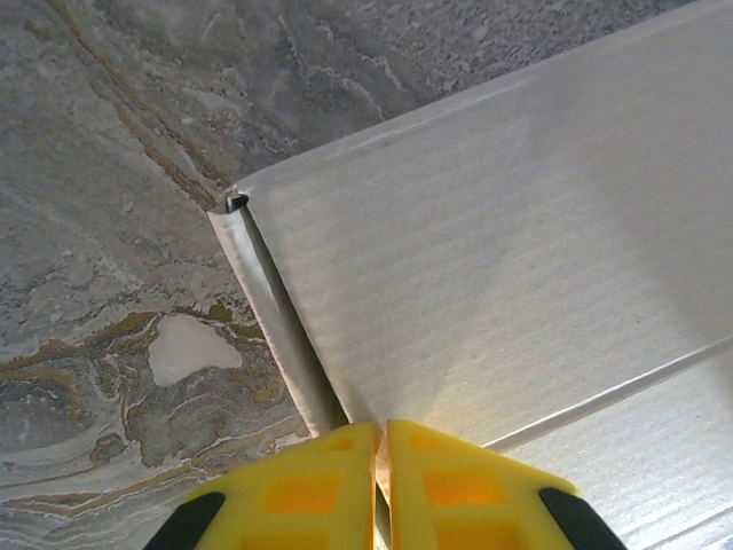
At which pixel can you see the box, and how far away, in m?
column 493, row 252, 0.10 m

